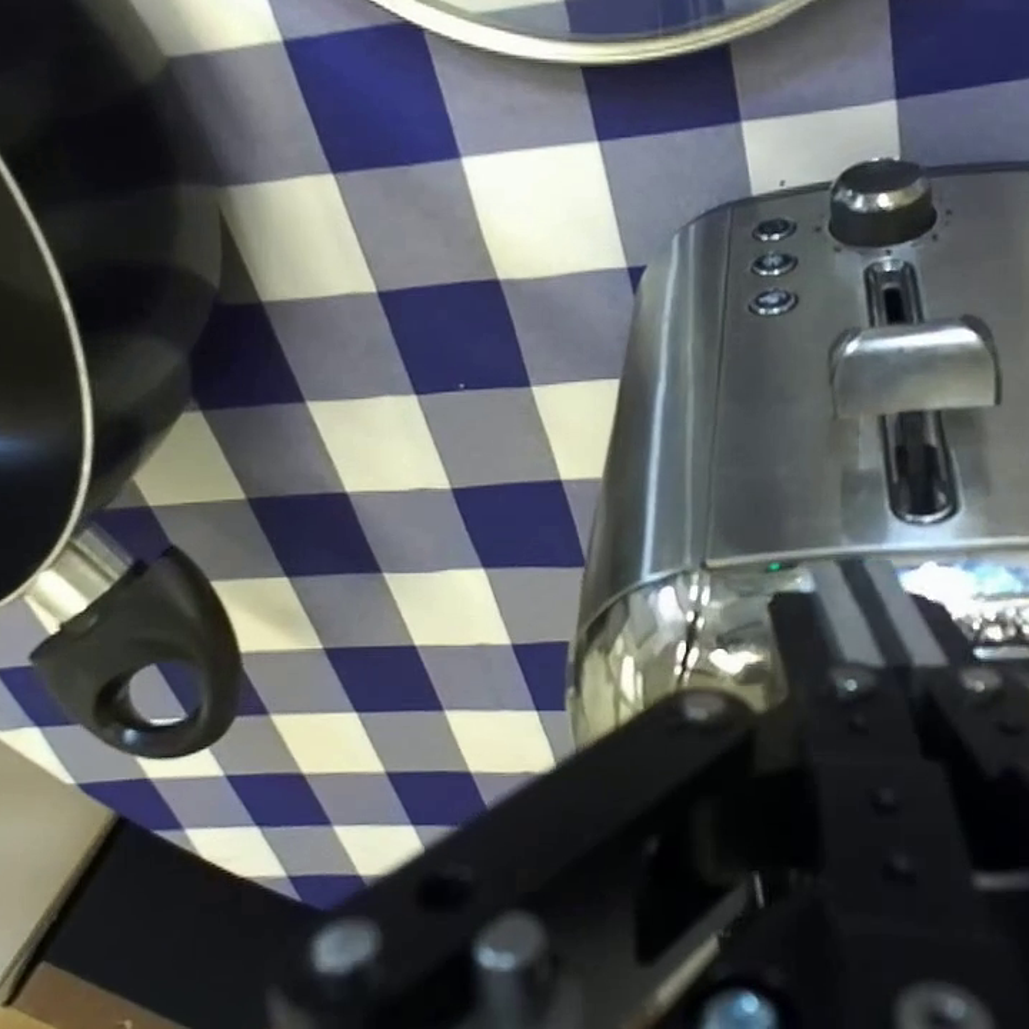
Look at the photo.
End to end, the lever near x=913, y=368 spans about 3 centimetres.
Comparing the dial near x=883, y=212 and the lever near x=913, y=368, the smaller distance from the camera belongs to the lever.
